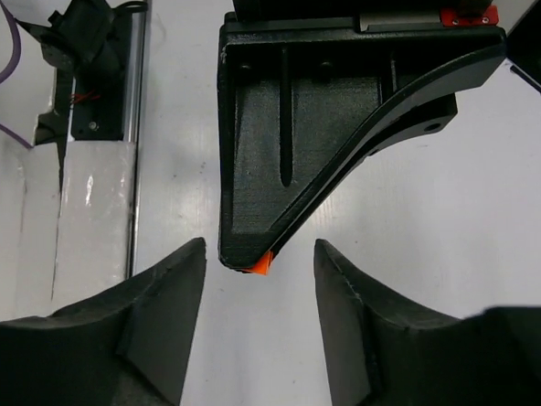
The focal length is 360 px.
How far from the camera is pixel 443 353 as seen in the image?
1.65 inches

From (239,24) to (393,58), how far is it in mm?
56

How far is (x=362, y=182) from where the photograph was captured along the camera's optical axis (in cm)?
47.3

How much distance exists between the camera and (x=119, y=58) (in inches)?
19.52

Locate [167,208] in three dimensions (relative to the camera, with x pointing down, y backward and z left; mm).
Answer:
(8, -468, 134)

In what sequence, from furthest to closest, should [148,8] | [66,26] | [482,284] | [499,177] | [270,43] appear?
[148,8], [499,177], [482,284], [66,26], [270,43]

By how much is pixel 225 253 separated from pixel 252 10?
0.086 m

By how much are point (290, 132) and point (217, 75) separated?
1.33 inches

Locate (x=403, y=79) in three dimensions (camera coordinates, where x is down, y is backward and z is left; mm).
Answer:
(-45, -131, -49)

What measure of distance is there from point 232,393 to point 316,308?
0.140 m

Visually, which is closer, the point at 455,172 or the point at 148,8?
the point at 455,172

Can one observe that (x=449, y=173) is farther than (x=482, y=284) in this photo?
Yes

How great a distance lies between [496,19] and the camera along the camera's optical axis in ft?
0.404

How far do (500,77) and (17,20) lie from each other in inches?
23.64

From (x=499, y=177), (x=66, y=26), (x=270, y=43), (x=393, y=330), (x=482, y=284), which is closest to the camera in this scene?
(x=393, y=330)

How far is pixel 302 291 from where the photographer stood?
44.4 cm

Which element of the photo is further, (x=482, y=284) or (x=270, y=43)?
(x=482, y=284)

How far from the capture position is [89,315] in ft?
0.231

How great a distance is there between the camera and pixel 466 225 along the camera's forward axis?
0.460 meters

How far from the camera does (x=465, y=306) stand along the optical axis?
1.438ft

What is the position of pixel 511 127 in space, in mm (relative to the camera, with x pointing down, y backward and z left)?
(-104, -488, -332)

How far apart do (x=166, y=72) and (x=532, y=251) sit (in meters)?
0.545

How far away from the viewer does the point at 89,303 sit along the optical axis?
8.3cm
